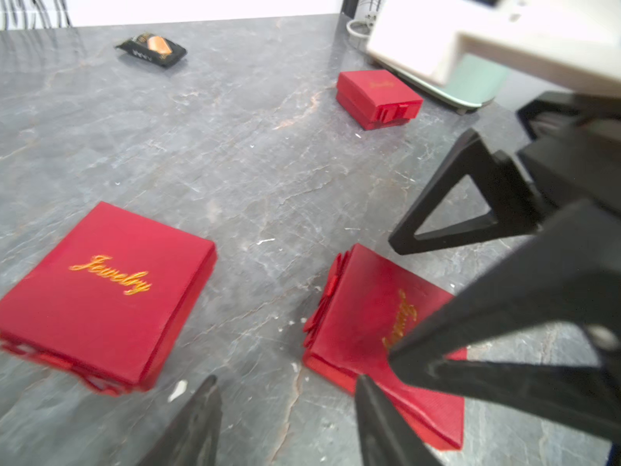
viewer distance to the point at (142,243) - 15.6cm
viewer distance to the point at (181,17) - 47.0cm
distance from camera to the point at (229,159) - 27.1cm
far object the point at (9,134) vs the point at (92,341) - the point at (9,134)
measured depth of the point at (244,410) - 15.0cm
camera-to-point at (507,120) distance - 47.5cm
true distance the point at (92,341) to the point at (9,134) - 24.7cm
